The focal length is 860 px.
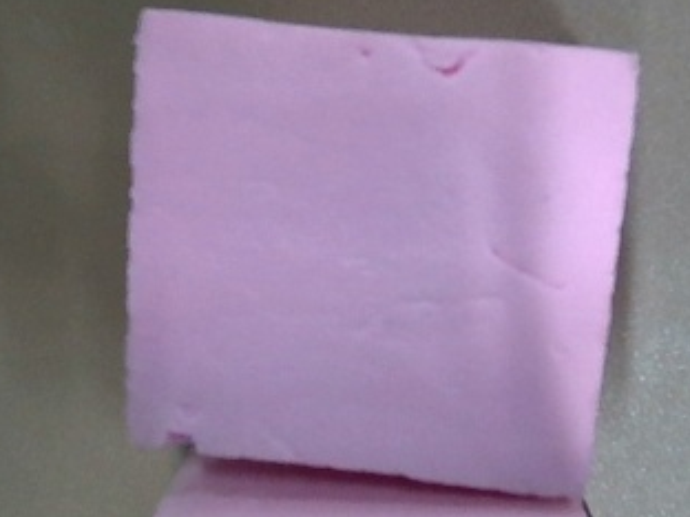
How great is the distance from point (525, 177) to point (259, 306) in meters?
0.04

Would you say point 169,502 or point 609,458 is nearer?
point 169,502

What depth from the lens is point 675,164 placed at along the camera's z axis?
0.522ft

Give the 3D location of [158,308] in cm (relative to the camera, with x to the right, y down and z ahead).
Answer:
(-2.4, 0.6, 11.7)

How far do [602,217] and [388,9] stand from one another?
74 millimetres

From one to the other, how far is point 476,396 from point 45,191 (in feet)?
0.35

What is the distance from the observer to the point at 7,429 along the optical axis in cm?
19.2

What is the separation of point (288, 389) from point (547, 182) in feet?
0.14

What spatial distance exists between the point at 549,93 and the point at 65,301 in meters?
0.12

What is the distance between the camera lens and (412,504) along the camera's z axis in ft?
0.39

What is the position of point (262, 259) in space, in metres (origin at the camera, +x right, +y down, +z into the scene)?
(-0.010, 0.000, 0.113)

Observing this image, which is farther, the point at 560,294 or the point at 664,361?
the point at 664,361

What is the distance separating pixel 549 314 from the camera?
10.9cm

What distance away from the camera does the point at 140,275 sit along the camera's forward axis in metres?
0.12

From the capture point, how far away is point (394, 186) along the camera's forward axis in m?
0.11

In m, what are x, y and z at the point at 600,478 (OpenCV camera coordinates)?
(0.053, 0.046, 0.175)

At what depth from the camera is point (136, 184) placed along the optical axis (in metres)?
0.11

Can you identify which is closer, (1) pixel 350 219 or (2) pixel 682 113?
(1) pixel 350 219

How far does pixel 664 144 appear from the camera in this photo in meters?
0.16

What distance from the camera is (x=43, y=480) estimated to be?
0.636 feet

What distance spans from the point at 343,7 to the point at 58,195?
69mm
